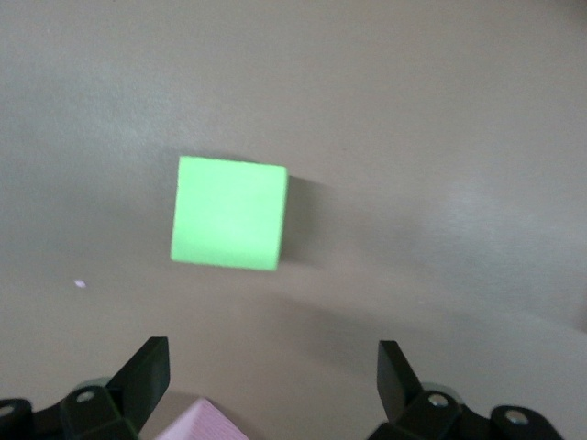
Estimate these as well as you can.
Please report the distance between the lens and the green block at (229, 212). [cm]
It's 19.8 centimetres away.
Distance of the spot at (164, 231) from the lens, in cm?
Roughly 26.1 centimetres from the viewpoint.
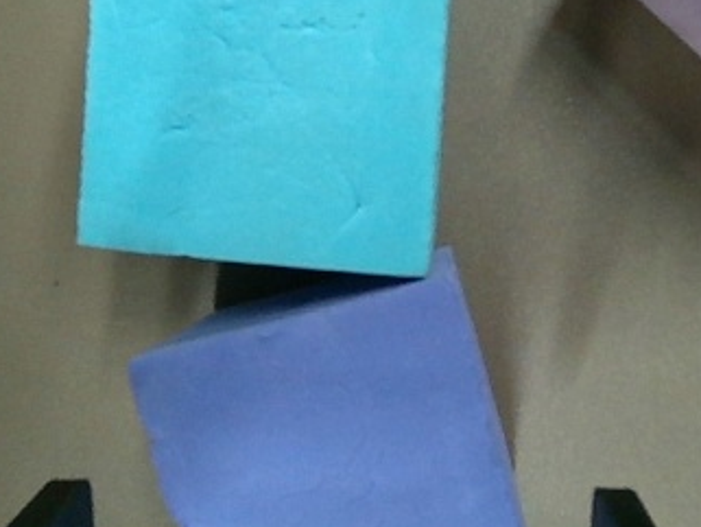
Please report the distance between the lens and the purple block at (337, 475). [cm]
It's 14.9 centimetres away.
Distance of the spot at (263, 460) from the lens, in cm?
Roughly 15.0 centimetres from the viewpoint.
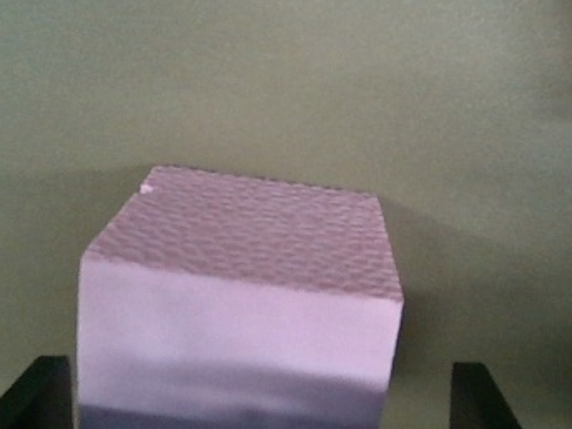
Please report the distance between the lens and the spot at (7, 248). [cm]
It's 18.4 centimetres away.
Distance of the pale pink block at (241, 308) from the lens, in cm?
Roughly 11.9 centimetres from the viewpoint.
